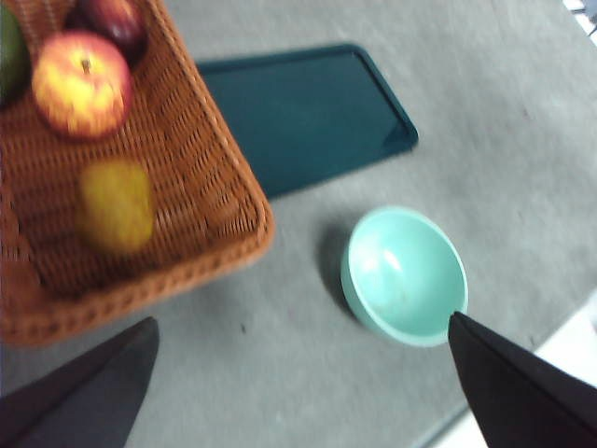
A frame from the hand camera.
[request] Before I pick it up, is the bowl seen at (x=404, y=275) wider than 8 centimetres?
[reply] Yes
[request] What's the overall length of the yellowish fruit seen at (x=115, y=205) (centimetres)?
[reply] 6.8 centimetres
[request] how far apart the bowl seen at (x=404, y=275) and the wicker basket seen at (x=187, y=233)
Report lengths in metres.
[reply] 0.218 metres
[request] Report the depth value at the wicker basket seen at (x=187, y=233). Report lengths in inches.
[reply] 14.0 inches
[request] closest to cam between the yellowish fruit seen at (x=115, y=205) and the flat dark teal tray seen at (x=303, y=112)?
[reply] The yellowish fruit
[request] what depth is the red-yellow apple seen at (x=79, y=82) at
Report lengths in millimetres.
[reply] 299 millimetres
